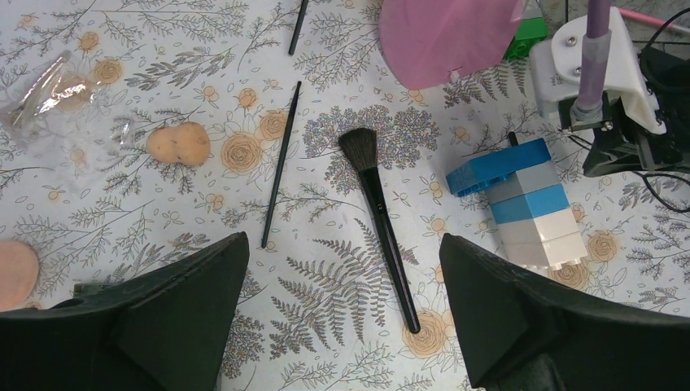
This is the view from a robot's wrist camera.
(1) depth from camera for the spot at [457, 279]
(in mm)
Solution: 127 millimetres.
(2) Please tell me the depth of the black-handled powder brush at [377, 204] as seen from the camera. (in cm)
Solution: 31.8 centimetres.
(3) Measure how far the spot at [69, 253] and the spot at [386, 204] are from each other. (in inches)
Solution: 11.6 inches.
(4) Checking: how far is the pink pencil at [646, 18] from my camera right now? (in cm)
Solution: 35.8 centimetres.
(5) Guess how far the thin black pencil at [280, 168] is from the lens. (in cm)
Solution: 33.0 centimetres.
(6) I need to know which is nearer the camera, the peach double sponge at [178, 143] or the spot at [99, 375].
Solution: The spot at [99, 375].
